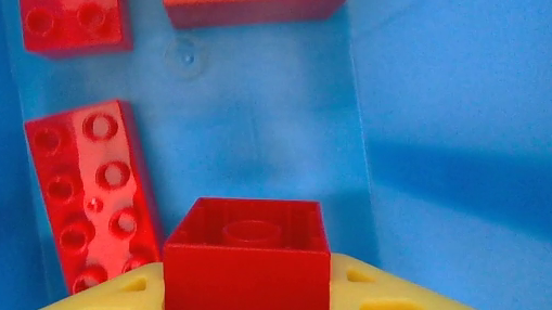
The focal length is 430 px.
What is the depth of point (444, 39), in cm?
10.1
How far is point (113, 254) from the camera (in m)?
0.139
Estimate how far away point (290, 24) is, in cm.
15.9
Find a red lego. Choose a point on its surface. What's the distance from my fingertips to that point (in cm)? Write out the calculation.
Where the fingertips would meet: pixel (243, 282), depth ~ 9.3 cm
Red lego: pixel (245, 262), depth ~ 6.9 cm
Forward = object depth - fingertip depth = 6.9 - 9.3 = -2.4 cm
Right of the fingertips ~ 0.0 cm
Down from the fingertips ~ -1.2 cm
Total distance = sqrt(forward**2 + right**2 + down**2) = sqrt((-2.4)**2 + 0.0**2 + (-1.2)**2) = 2.7 cm
